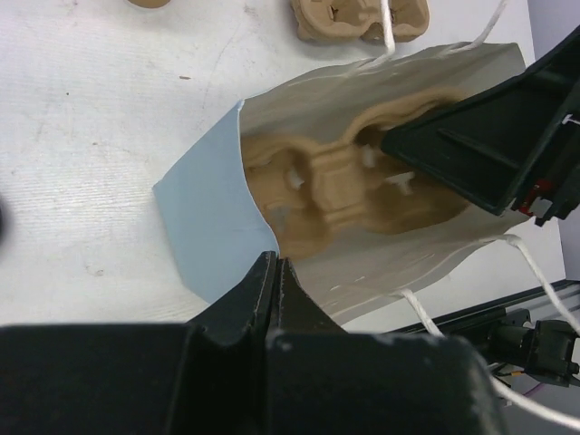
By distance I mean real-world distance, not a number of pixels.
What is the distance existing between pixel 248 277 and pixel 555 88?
0.158 m

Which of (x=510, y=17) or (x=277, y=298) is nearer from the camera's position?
(x=277, y=298)

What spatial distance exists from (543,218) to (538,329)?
0.443 m

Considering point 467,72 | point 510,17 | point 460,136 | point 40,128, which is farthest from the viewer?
point 510,17

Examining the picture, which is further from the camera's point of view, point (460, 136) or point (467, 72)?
point (467, 72)

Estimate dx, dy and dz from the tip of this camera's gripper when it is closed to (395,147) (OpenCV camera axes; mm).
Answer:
(68, -61, 60)

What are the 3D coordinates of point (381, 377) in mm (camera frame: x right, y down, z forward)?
(8, 13, 30)

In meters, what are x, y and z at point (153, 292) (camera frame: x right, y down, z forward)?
(-0.141, 0.074, 0.372)

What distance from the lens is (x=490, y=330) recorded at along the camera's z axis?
1.893ft

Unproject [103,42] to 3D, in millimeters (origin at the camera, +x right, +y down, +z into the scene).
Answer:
(-192, -187, 368)

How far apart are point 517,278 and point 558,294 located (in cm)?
13.7

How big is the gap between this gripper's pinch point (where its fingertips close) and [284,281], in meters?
0.040

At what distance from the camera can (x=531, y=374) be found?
0.496m

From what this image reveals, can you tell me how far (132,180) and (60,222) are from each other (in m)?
0.078

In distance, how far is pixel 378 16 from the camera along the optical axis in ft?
1.517

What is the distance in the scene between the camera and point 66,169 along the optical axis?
346mm

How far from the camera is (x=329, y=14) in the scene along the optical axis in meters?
0.473

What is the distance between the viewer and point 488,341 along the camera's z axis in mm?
572

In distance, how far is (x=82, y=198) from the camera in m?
0.350

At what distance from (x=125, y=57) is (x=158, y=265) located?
224 millimetres

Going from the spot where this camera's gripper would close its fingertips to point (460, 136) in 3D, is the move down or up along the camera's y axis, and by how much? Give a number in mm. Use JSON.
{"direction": "up", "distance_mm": 62}

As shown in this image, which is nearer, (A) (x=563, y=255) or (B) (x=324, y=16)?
(B) (x=324, y=16)

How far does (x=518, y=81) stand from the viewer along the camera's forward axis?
6.37 inches

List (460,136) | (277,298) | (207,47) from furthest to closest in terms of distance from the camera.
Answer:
(207,47) → (460,136) → (277,298)

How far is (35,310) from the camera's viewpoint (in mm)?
327

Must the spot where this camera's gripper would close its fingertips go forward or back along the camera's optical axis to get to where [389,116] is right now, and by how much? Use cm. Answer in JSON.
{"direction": "forward", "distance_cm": 6.8}

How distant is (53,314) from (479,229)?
14.44 inches
